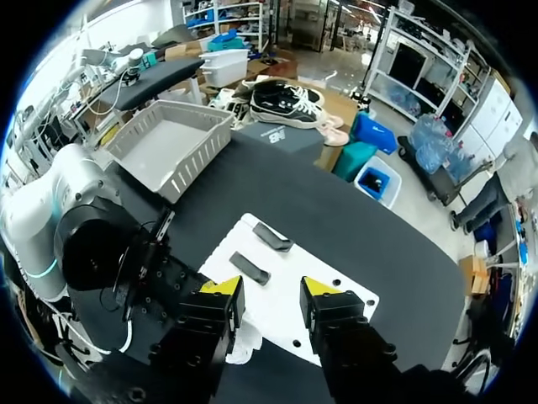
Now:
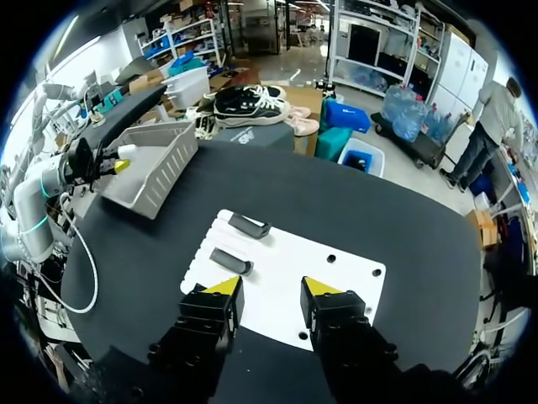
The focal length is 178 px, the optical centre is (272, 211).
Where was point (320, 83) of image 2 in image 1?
[357, 94]
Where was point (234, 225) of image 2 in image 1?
[258, 233]
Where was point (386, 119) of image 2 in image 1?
[411, 145]
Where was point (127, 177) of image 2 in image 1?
[150, 150]
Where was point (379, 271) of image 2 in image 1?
[373, 302]
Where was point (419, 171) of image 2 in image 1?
[430, 203]
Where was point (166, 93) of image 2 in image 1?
[201, 67]
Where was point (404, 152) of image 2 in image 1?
[421, 182]
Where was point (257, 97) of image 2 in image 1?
[296, 98]
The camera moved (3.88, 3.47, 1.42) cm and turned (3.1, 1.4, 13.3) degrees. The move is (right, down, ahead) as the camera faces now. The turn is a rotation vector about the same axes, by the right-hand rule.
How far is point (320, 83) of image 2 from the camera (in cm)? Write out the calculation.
In image 1: (357, 94)
Lens distortion: too large to triangulate
Depth ≈ 121.2 cm
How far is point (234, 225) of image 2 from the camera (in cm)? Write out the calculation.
In image 1: (258, 233)
Lens distortion: small
Without the rotation = (258, 233) rotated by (-3.1, -1.4, -13.3) degrees = (260, 246)
Disparity in x = 260 - 234 = 26 px
Pixels from centre = 260 - 272 = -12 px
Depth = (focal length * move right - pixels from centre * move ahead) / disparity = (178 * 3.88 - (-12) * 1.42) / 26 = (690.64 - (-17.04)) / 26 = 707.68 / 26 = 27.2 cm
